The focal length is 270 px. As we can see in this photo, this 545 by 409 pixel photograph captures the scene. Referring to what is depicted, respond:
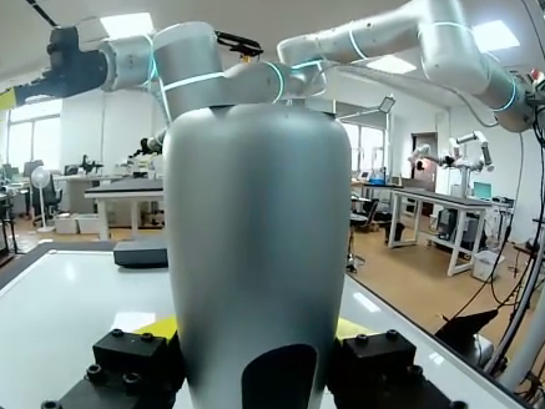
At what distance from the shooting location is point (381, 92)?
15.800ft

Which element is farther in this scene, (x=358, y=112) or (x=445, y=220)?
(x=358, y=112)

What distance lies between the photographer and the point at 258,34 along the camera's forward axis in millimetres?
2884

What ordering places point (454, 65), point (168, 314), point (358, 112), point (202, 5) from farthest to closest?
point (358, 112) → point (202, 5) → point (454, 65) → point (168, 314)

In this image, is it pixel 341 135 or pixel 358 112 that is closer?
pixel 341 135

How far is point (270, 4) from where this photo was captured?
217.8 cm

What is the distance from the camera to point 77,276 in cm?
33.3

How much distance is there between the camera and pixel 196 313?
0.067 metres

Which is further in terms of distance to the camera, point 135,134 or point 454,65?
point 135,134

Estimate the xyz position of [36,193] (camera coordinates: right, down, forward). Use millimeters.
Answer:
(-3751, -253, 2963)

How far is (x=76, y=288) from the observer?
0.294 metres

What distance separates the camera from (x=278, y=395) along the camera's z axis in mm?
65

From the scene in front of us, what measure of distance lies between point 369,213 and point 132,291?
8.375 feet

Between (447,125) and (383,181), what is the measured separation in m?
2.615

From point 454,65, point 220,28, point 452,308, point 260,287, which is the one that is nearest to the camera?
point 260,287

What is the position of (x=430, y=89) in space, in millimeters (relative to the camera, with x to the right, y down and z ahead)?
(2999, -2214, 3981)

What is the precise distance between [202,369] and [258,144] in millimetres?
69

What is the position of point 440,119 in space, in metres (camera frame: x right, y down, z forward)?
(3.865, -2.009, 4.928)

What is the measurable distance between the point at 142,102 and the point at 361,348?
17.759 feet

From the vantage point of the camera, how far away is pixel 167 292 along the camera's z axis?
0.332 metres

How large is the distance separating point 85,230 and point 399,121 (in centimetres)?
650.8

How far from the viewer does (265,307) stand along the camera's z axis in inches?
2.47

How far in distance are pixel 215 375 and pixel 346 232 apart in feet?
0.193
